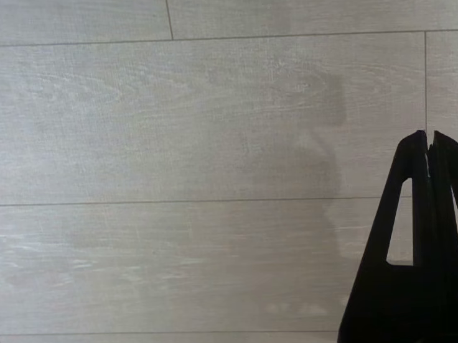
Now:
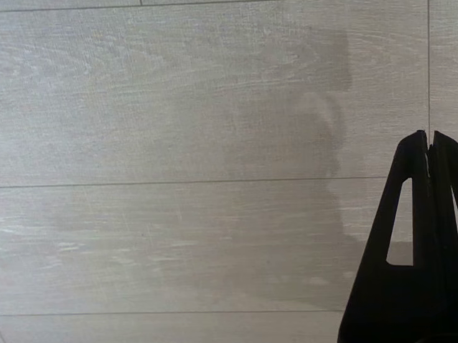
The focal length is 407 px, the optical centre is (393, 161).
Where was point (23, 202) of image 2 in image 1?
[44, 220]
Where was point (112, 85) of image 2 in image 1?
[139, 110]
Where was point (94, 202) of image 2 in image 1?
[111, 220]
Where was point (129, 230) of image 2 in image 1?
[141, 247]
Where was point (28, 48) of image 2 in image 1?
[68, 77]
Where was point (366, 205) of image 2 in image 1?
[367, 224]
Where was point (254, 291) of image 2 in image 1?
[257, 310]
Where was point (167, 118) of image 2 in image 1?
[187, 140]
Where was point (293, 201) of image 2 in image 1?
[299, 219]
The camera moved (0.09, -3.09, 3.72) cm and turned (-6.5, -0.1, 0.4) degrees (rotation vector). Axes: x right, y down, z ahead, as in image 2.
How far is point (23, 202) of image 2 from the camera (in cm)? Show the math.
In image 1: (44, 220)
Lens distortion: too large to triangulate
Depth: about 49.4 cm
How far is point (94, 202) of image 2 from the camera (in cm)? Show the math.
In image 1: (111, 220)
Lens distortion: too large to triangulate
Depth: about 49.0 cm
